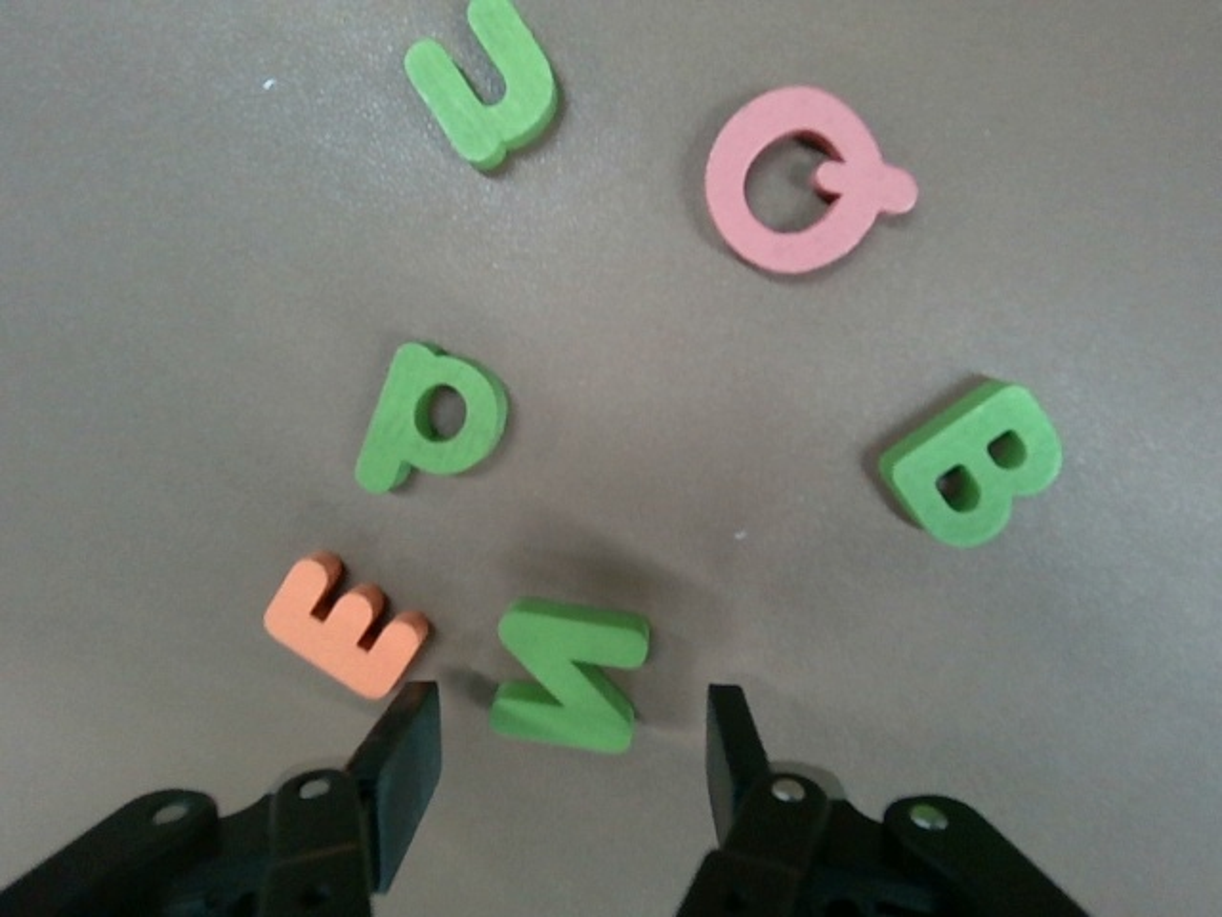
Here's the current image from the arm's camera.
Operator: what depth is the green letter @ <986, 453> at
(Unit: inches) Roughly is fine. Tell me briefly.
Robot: The green letter @ <986, 453> sits 6 inches from the camera.
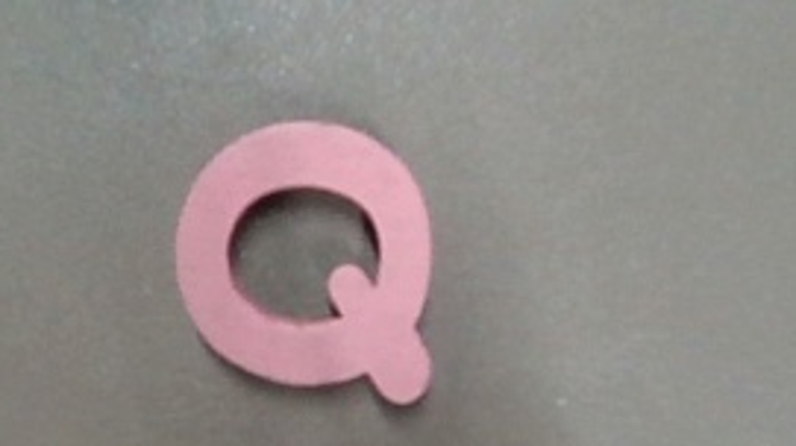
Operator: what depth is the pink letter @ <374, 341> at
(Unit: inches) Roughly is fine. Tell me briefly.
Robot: The pink letter @ <374, 341> sits 6 inches from the camera.
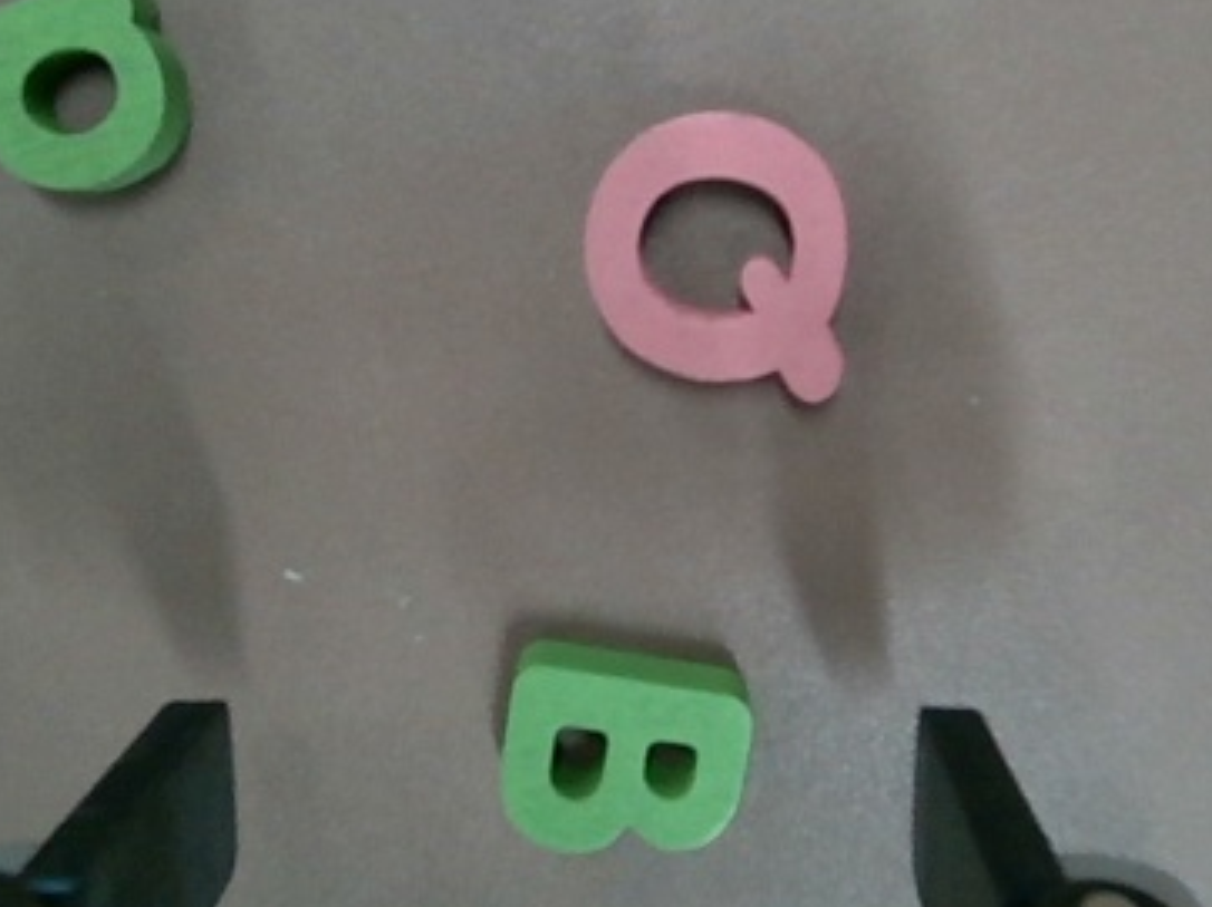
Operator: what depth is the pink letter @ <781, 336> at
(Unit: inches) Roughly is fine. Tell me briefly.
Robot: The pink letter @ <781, 336> sits 6 inches from the camera.
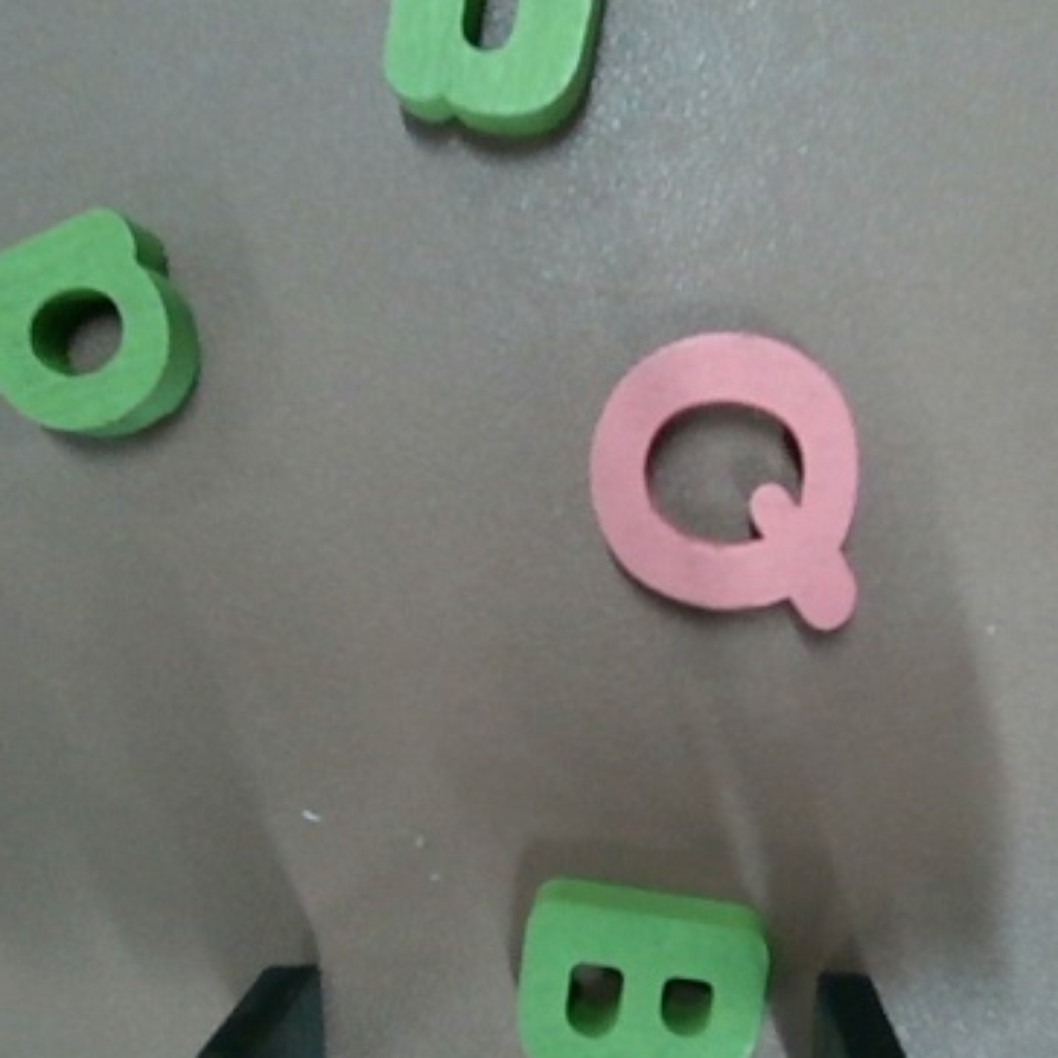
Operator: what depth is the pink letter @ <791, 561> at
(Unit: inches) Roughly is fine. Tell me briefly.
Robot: The pink letter @ <791, 561> sits 5 inches from the camera.
